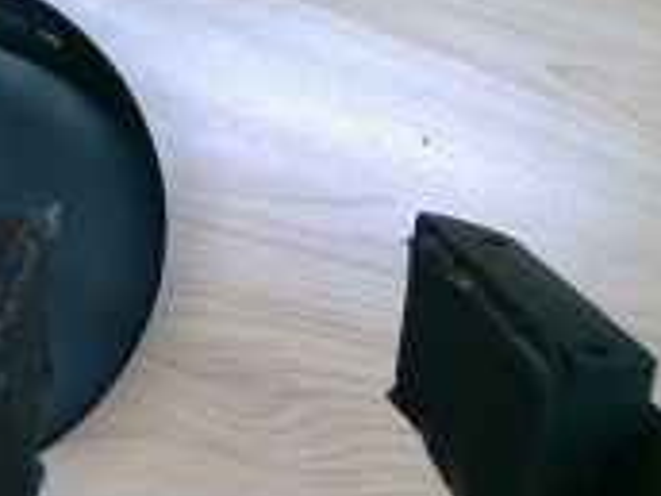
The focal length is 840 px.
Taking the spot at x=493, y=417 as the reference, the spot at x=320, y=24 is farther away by 0.198 m.
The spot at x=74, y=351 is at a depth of 0.252 m.
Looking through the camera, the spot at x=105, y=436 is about 0.253 m away.
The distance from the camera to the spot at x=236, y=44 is 0.278 m.
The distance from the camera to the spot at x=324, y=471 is 0.270 m.
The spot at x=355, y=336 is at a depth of 0.277 m.
